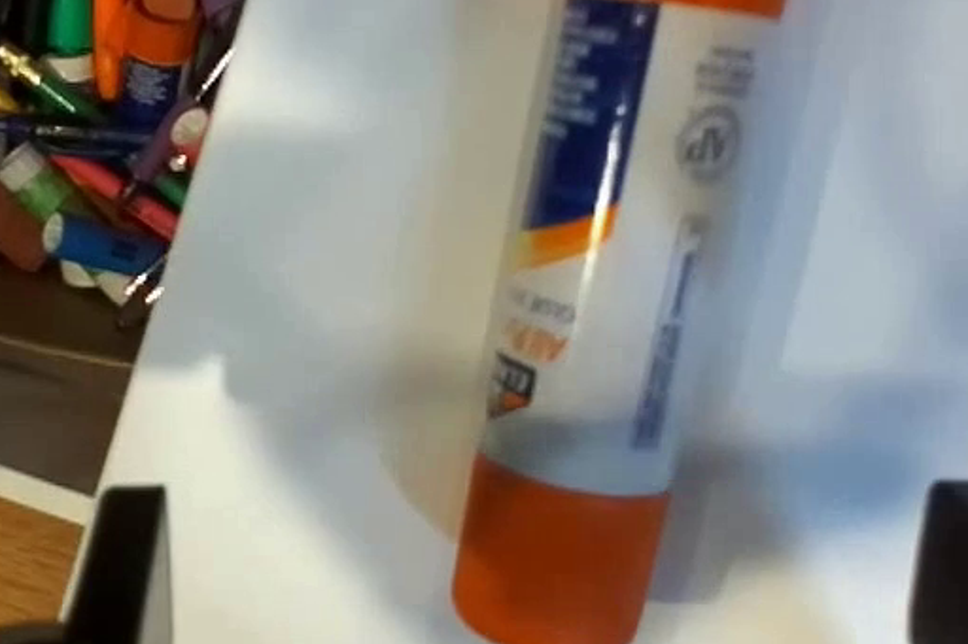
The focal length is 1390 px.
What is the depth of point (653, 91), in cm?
17.7
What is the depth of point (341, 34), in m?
0.21
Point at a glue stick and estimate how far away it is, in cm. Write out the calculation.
Pixel: (634, 248)
Opposite edges: (518, 232), (713, 276)
Size in the image = √((713 - 518)² + (276 - 232)²) = 200 px
True size ≈ 2.7 cm
Distance from the camera = focal length · true size / size in the image = 1390 · 2.7 / 200 = 18.8 cm
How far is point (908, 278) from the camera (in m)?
0.21
